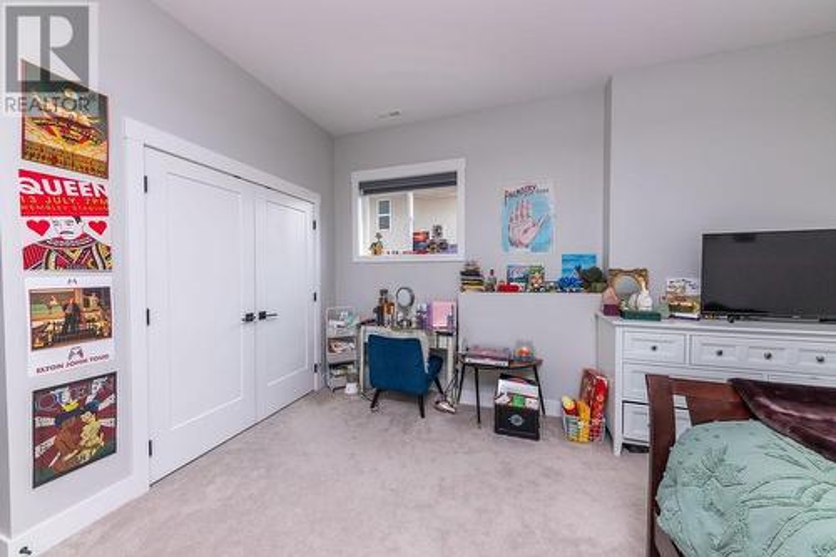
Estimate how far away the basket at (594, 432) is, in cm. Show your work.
Edge pixels: (562, 427), (604, 431)
Actual size ≈ 31.3 cm
Size in pixels = √((604 - 562)² + (431 - 427)²) = 42 px
Focal length ≈ 330 px
Depth = focal length · actual size / size in pixels = 330 · 31.3 / 42 = 245.9 cm
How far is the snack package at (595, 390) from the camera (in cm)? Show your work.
Edge pixels: (596, 369), (591, 419)
Actual size ≈ 37.0 cm
Size in pixels = √((596 - 591)² + (419 - 369)²) = 50 px
Depth = focal length · actual size / size in pixels = 330 · 37.0 / 50 = 244.2 cm
